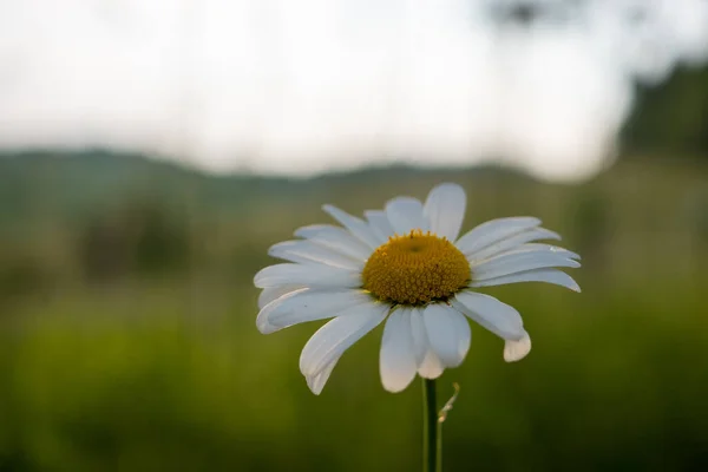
Q1. Give the true size of the daisy flower along its longest axis. In cm, please. Roughly is fine. Use a full sentence.
A1. The actual length of the daisy flower is close to 5 centimetres.

